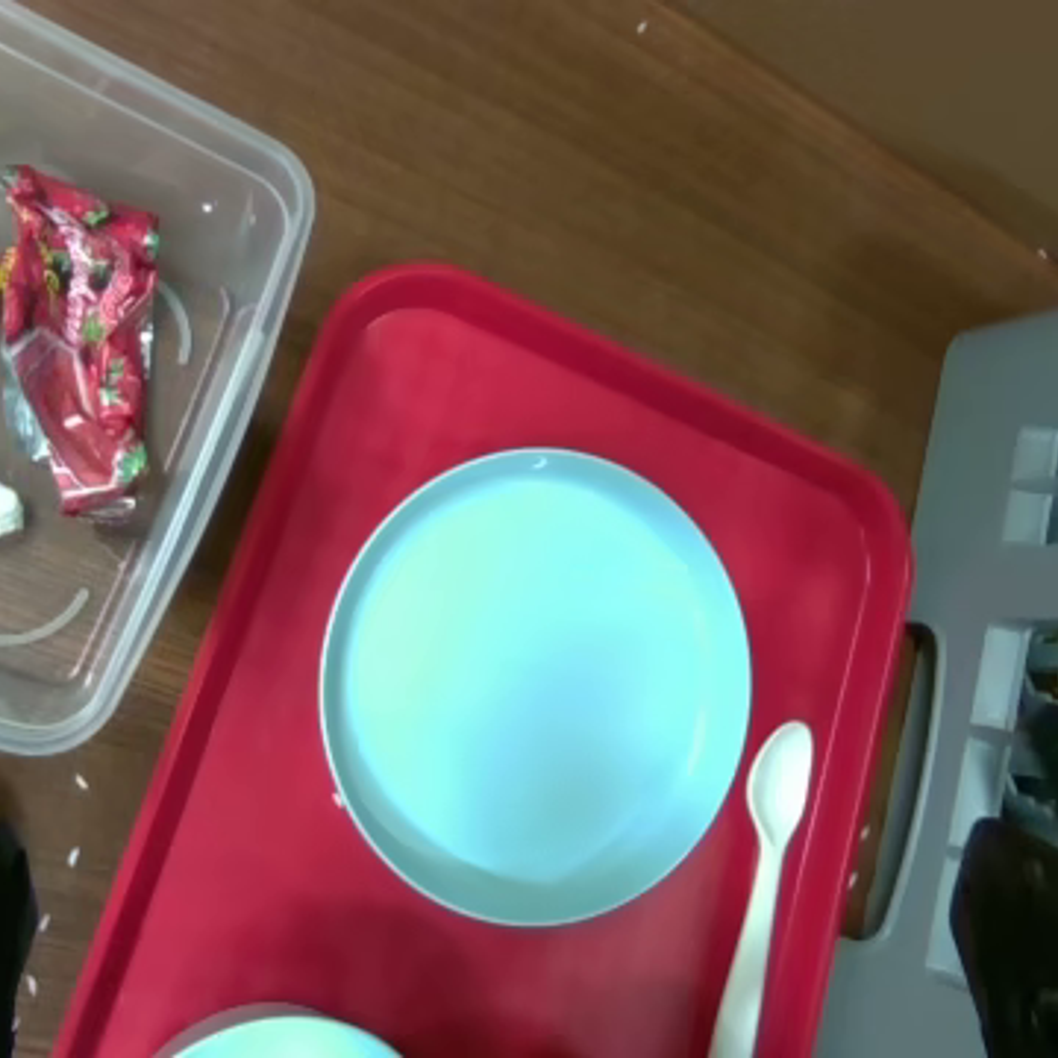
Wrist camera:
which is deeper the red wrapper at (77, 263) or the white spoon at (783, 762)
The white spoon is further.
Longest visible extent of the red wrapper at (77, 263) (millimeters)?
It measures roughly 109 millimeters.
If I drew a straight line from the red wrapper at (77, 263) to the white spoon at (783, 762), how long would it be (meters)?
Around 0.347 meters.
